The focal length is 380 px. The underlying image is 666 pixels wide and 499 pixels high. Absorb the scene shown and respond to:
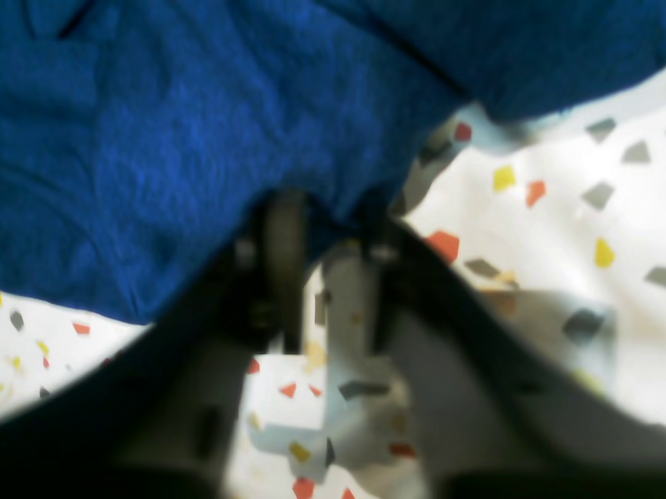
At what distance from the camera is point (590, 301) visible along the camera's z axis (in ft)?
0.370

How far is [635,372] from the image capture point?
0.361 feet

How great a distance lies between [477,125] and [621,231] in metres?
0.051

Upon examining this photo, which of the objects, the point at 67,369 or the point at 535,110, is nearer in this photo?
the point at 535,110

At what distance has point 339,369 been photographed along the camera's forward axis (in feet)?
0.481

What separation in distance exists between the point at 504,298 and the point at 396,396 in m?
0.052

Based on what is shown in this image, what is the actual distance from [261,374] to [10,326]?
180 millimetres

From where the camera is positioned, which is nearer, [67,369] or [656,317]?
[656,317]

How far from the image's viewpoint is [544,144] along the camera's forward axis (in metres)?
0.113

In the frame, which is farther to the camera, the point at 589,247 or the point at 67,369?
the point at 67,369

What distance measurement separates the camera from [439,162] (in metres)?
0.125

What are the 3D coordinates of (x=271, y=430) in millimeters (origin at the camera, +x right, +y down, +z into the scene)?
(-26, 77, 161)

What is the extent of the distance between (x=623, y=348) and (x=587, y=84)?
75 mm

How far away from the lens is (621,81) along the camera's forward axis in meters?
0.086

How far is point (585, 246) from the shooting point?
11.2 cm

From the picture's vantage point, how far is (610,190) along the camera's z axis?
0.108m

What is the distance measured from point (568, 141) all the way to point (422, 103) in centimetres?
4.6

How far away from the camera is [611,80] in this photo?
0.284 ft

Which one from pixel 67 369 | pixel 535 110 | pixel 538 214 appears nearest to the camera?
pixel 535 110

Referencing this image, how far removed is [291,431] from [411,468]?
0.164 feet

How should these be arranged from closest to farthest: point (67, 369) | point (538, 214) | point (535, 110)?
point (535, 110) < point (538, 214) < point (67, 369)

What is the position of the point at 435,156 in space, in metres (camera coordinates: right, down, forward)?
(0.033, -0.030, 0.125)

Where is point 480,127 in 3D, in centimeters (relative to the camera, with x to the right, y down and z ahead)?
(4.6, -3.8, 11.9)
